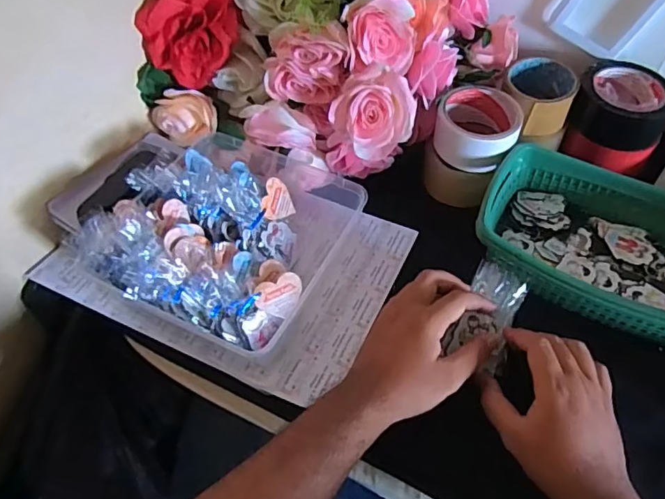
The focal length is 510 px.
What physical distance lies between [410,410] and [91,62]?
1.436 feet

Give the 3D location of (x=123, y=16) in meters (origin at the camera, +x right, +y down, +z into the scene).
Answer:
(-0.203, -0.230, 0.515)

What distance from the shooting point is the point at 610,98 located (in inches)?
21.62

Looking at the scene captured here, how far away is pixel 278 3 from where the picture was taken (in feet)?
1.691

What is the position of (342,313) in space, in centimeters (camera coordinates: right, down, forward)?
(1.2, 6.0, 50.8)

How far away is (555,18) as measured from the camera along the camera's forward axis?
0.570 metres

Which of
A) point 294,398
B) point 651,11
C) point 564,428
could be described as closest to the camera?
point 564,428

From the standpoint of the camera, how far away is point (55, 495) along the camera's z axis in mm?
613

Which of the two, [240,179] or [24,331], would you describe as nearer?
[240,179]

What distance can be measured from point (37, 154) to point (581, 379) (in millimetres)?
526

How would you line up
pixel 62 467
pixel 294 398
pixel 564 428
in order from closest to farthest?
pixel 564 428 → pixel 294 398 → pixel 62 467

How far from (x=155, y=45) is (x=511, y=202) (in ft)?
1.346

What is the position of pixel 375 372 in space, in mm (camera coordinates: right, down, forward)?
(36, 97, 417)

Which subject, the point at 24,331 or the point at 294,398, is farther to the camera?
the point at 24,331

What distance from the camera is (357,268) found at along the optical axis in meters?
0.534

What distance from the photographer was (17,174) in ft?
1.668

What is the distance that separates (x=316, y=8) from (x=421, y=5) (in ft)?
0.355

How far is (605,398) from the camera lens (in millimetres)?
403

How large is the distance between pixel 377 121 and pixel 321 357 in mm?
228

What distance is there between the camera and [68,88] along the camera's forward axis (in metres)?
0.512

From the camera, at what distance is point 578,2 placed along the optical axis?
546 millimetres

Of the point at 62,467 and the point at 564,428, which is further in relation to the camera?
the point at 62,467

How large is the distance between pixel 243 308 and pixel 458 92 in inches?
12.76
